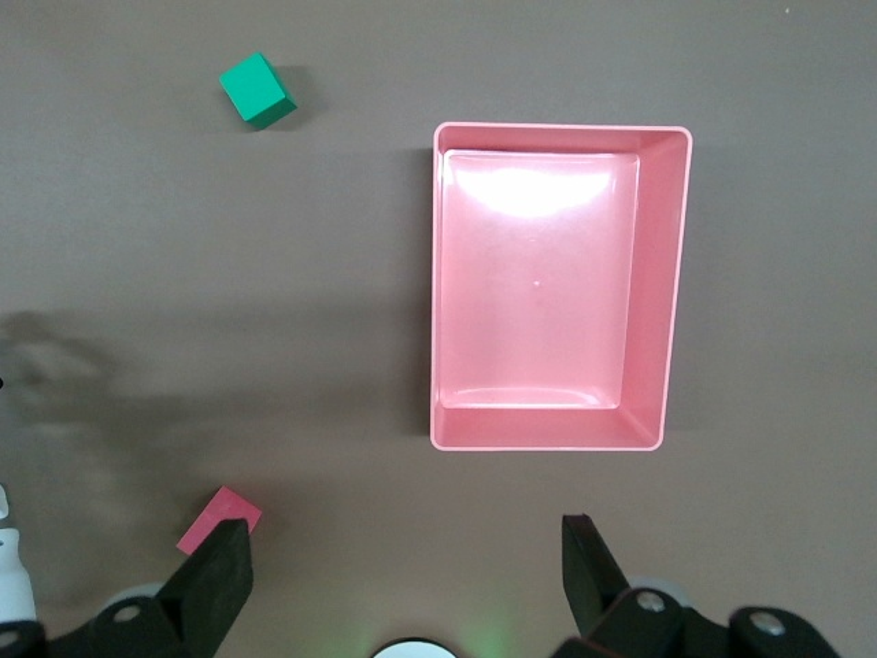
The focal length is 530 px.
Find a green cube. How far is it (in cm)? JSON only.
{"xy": [261, 96], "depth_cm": 52.2}
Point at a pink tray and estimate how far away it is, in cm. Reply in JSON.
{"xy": [558, 220], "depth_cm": 59.9}
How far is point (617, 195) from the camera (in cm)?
59.4
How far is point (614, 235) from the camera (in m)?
0.603
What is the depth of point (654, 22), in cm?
55.9
